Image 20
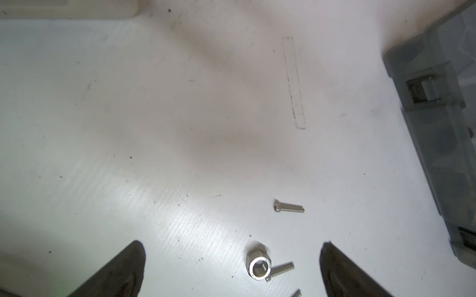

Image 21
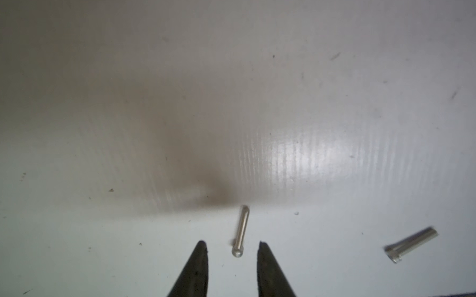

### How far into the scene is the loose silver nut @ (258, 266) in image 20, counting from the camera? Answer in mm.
184

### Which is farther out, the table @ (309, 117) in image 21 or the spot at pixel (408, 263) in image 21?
spot at pixel (408, 263) in image 21

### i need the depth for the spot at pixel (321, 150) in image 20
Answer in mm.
201

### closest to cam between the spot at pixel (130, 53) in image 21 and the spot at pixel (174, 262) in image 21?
spot at pixel (130, 53) in image 21

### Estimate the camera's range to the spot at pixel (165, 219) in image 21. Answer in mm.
121

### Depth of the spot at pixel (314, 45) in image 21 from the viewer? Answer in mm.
90

